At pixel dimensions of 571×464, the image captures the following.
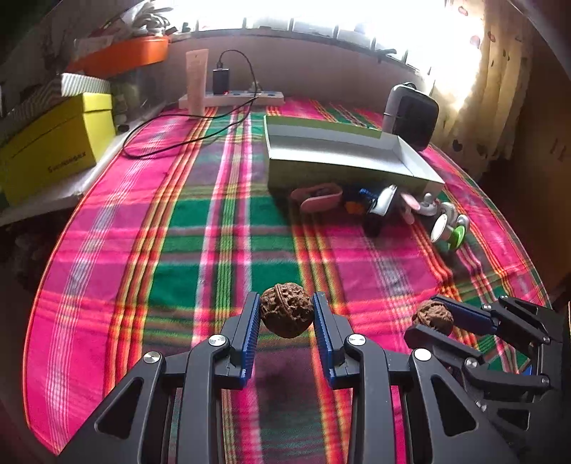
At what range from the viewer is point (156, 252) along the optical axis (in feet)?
0.521

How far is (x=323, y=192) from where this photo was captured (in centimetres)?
20.8

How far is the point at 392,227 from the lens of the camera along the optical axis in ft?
0.695

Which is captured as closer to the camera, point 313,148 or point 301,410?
point 301,410

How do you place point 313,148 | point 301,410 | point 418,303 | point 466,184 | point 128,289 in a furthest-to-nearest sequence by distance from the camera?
point 466,184 > point 313,148 > point 418,303 > point 128,289 > point 301,410

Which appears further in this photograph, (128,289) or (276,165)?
(276,165)

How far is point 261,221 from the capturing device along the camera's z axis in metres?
0.194

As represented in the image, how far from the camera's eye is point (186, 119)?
1.177 feet

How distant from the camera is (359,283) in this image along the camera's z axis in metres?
0.163

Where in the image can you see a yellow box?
(54, 146)

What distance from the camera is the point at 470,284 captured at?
0.173m

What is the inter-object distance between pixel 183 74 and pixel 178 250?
603mm

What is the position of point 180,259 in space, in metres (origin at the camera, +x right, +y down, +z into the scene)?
(-0.082, 0.013, 0.158)

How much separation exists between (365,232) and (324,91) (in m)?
0.585

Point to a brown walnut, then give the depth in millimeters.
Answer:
[286,315], 104 millimeters

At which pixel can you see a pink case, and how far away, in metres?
[318,196], 0.206 metres

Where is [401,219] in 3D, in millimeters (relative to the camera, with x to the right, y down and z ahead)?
(131, -26, 223)

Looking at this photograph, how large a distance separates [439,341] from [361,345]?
0.064m

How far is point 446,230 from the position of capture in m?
0.188

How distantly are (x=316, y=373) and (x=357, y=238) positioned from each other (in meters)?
0.124
